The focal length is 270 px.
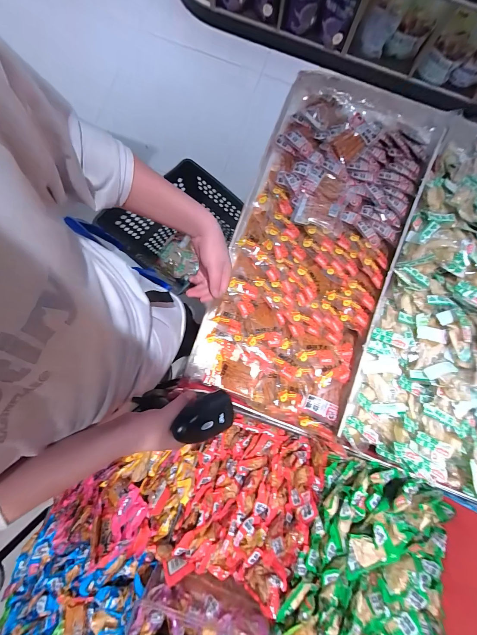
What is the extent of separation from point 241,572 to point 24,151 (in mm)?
723

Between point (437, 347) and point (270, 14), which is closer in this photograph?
point (437, 347)

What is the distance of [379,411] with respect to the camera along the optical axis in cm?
63.3

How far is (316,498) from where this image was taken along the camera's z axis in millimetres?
522

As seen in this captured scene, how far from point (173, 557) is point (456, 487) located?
0.639m

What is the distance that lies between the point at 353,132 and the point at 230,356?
655mm

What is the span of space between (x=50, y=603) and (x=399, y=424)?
833 mm

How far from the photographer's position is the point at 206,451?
1.830 ft

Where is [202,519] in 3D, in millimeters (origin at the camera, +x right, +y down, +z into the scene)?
(-66, 378, 496)

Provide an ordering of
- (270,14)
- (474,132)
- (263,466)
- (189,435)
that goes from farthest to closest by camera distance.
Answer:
1. (270,14)
2. (474,132)
3. (263,466)
4. (189,435)

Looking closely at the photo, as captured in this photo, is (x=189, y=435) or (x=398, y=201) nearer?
(x=189, y=435)

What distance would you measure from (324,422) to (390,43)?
207.7 centimetres

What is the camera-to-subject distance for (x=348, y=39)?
1.473 metres

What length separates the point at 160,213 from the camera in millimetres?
446

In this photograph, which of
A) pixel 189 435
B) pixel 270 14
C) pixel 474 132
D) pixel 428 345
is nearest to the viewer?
pixel 189 435

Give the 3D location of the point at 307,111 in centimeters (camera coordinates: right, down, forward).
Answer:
(18.1, -54.3, 69.9)

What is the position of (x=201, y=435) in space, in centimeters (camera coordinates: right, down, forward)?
(-5.2, 16.8, 37.7)

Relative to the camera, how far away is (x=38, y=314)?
8.71 inches

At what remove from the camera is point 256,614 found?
47.5 centimetres

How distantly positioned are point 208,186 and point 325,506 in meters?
1.138

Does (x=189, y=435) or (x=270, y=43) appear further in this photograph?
(x=270, y=43)

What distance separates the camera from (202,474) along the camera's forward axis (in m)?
0.546

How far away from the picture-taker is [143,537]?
19.92 inches
